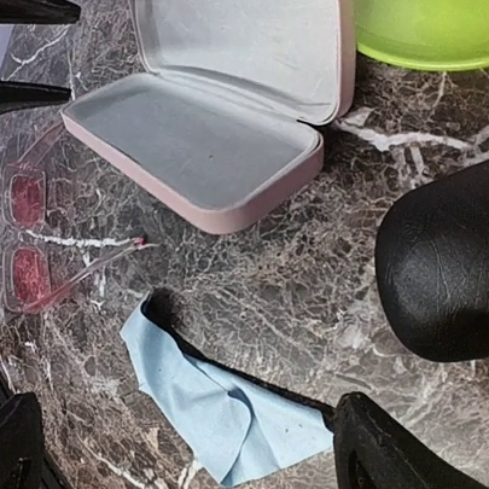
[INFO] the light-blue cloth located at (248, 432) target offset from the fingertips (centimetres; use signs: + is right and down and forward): 3.0, 9.1, 5.6
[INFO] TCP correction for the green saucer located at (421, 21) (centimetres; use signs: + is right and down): 10.0, -9.7
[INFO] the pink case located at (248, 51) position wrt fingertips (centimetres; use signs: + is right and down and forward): 3.0, -7.4, 15.3
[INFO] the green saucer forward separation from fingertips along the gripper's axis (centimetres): 10.3
